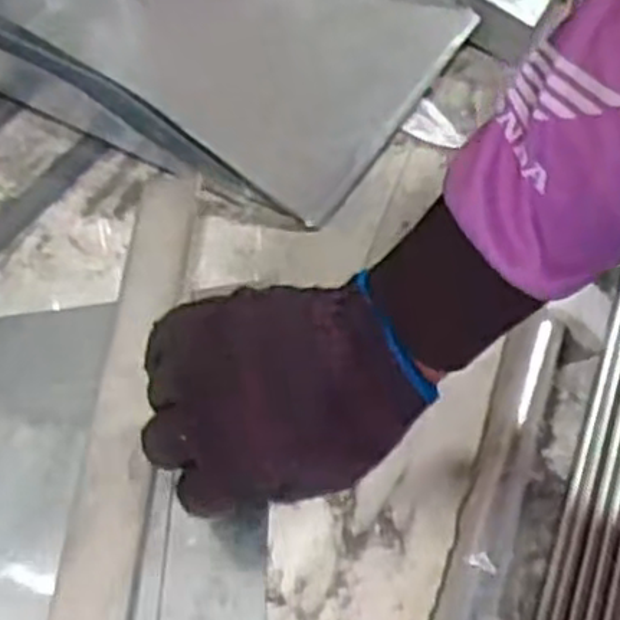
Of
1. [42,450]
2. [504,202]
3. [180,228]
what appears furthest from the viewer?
[180,228]

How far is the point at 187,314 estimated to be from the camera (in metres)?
0.45

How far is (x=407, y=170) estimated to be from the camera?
0.74m

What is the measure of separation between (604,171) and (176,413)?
213 millimetres

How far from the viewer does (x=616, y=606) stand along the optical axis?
54.3 cm

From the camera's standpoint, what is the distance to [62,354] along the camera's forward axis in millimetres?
545

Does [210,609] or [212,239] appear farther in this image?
[212,239]

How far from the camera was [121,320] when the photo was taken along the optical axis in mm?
546

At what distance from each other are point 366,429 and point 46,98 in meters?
0.46

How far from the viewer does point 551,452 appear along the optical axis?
0.59 m

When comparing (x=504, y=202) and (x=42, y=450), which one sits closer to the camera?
(x=504, y=202)

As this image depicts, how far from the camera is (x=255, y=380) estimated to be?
0.40m

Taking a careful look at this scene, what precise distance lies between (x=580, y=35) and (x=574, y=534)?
0.33 metres

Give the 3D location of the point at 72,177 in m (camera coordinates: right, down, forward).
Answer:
(-0.181, -0.102, 0.725)

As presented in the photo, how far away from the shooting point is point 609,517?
0.57 m

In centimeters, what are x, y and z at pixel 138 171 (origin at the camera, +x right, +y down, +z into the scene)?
(-13.2, -10.8, 73.2)

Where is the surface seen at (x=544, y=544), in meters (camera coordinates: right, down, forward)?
(0.141, 0.140, 0.560)

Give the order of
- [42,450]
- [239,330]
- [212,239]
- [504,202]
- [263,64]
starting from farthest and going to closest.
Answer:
[263,64], [212,239], [42,450], [239,330], [504,202]

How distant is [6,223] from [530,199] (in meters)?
0.45

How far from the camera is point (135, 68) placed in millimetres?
744

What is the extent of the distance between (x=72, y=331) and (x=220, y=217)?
18.7 cm

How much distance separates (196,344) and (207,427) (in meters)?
0.04

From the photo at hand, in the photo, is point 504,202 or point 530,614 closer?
point 504,202
